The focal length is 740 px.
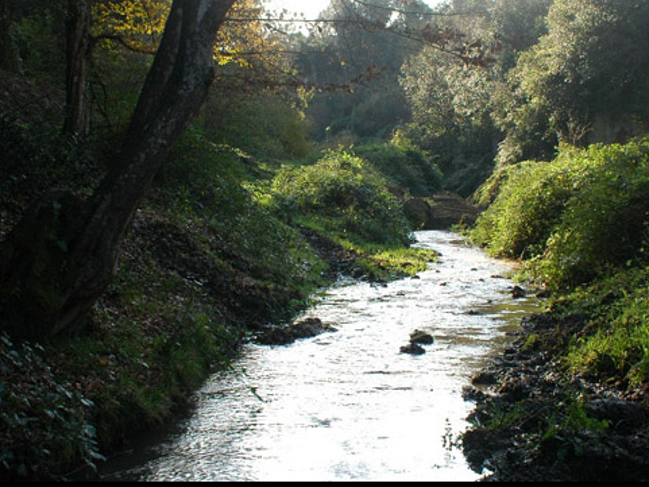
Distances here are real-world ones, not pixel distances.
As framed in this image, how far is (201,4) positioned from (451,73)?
1445 inches

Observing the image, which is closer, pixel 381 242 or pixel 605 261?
pixel 605 261

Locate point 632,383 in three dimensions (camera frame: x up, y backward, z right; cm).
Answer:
(-124, -656, 273)

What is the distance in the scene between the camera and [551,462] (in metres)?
5.32

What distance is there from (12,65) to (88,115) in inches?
244

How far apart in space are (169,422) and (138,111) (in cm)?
277

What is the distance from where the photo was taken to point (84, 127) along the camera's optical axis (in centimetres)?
1192

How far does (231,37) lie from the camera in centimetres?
1478

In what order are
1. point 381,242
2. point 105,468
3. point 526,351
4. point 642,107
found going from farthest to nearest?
1. point 642,107
2. point 381,242
3. point 526,351
4. point 105,468

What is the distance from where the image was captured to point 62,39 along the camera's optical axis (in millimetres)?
20072

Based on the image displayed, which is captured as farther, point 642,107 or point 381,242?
point 642,107

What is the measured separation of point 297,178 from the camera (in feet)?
74.0

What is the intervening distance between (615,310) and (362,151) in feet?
103

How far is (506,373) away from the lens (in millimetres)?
7869

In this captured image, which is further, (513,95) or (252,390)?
(513,95)

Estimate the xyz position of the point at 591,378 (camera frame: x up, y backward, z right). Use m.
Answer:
(-1.30, -7.12, 2.57)

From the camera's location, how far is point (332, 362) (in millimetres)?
8580

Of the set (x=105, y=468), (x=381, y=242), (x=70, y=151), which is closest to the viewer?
(x=105, y=468)

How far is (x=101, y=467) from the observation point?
5.68 m

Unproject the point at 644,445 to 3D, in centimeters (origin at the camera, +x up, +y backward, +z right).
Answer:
(-146, -532, 230)

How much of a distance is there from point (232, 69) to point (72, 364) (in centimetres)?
1886

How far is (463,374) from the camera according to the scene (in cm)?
810

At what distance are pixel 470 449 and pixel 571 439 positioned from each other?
0.81 metres
